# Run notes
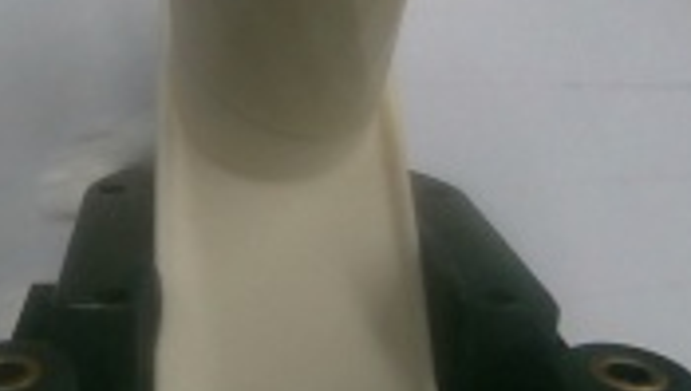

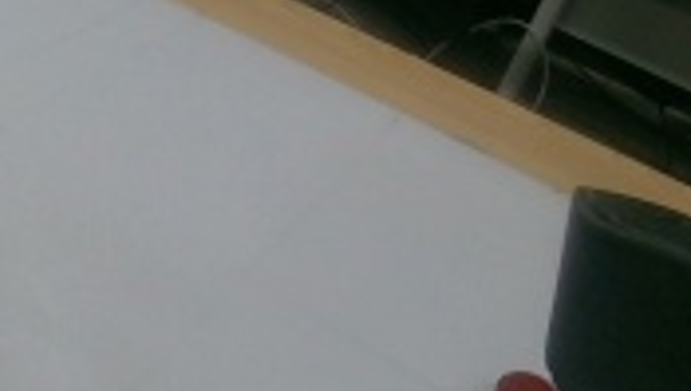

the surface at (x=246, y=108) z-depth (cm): 39
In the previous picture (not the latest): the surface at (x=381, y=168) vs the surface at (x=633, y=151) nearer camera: surface at (x=381, y=168)
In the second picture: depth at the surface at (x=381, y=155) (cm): 40
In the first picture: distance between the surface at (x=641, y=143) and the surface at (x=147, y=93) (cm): 14
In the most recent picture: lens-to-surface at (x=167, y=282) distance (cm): 30
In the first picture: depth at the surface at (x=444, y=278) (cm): 9
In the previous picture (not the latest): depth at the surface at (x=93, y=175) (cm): 16
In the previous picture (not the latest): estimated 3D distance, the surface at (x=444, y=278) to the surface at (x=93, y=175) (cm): 9
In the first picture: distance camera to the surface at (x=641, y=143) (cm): 25
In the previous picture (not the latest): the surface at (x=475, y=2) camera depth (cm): 25
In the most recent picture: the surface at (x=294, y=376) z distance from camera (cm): 28
